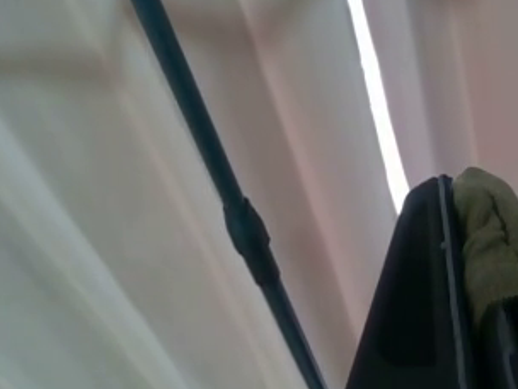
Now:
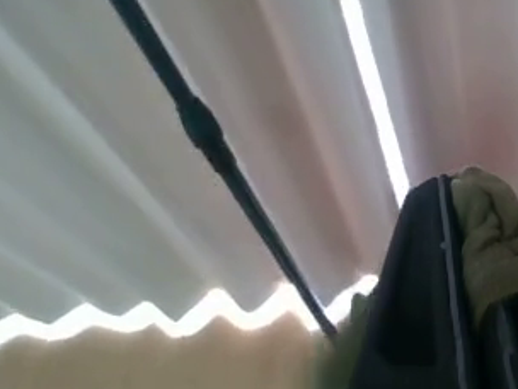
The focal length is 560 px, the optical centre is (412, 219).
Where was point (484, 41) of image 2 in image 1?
[510, 146]
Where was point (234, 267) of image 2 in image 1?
out of view
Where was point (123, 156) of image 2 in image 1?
[134, 303]
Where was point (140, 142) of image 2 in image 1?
[154, 286]
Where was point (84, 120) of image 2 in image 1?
[97, 263]
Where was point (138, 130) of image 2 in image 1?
[153, 273]
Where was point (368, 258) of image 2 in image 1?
out of view
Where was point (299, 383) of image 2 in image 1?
out of view
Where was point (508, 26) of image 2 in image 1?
out of view
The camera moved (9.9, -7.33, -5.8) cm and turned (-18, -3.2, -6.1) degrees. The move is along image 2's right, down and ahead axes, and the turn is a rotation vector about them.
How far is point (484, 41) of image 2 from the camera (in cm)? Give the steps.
Match in image 1: (510, 146)
Lens distortion: small
Corrected for the turn = (510, 146) rotated by (18, 3.2, 6.1) degrees = (572, -35)
Shift in x = 572 - 484 = 88 px
Pixels from centre = 572 - 412 = 160 px
Depth = (focal length · move right - pixels from centre · move ahead) / shift = (560 · 9.9 - 160 · (-5.8)) / 88 = (5544 - (-928)) / 88 = 6472 / 88 = 73.5 cm
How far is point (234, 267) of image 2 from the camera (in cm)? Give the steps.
Match in image 1: out of view, so can't triangulate
Depth ≈ 119.1 cm
